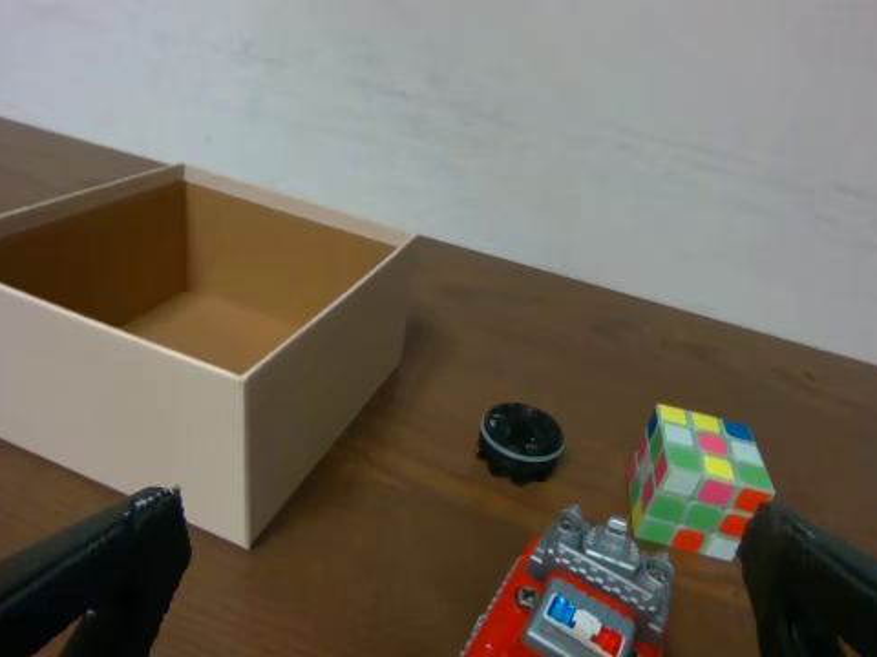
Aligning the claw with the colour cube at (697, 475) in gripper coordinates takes 120 mm right and 123 mm down.
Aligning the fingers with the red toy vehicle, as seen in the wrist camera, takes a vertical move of 107 mm down.
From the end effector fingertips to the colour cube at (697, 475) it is 242 mm.
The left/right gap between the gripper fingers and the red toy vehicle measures 43 mm right.
